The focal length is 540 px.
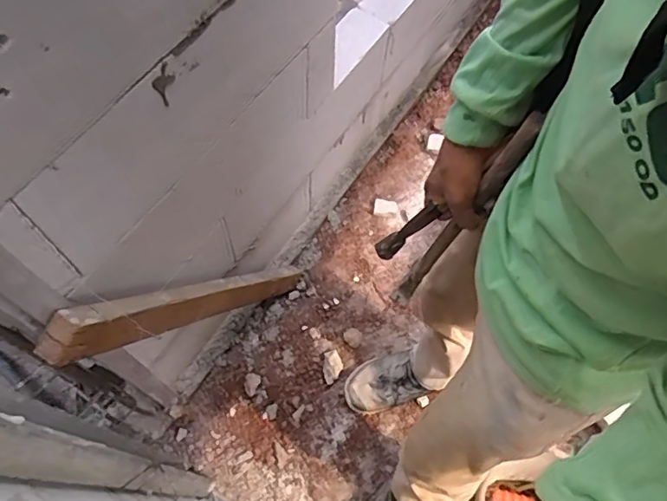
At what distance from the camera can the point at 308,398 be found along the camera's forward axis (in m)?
1.267

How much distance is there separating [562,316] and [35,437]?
44.3cm

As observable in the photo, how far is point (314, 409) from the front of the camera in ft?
4.122

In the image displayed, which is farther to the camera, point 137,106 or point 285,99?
point 285,99

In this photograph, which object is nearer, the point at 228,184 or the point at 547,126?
the point at 547,126

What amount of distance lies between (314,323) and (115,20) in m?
0.951

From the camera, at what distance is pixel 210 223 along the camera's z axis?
941 millimetres

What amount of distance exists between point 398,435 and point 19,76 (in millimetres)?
1056

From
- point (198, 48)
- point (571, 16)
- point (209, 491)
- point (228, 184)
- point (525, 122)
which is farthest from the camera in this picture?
point (209, 491)

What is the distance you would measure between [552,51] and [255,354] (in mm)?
1025

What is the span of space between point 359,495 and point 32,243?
90.1 centimetres

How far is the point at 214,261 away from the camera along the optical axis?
3.414ft

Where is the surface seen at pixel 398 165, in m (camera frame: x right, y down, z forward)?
(0.194, -0.253, 1.586)

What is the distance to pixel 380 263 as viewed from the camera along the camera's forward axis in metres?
1.441

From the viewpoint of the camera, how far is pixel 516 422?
0.578 meters

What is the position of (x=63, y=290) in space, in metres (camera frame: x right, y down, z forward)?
(-0.336, 0.050, 0.666)

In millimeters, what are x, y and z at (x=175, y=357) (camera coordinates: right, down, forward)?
(-362, 245, 1226)

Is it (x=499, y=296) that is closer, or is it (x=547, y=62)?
(x=547, y=62)

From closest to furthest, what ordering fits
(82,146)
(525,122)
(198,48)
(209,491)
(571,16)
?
(571,16), (525,122), (82,146), (198,48), (209,491)

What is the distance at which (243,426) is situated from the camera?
1.239m

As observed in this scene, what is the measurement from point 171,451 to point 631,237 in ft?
3.704

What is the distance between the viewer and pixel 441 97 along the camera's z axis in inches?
68.07

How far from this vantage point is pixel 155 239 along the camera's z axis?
0.799 m
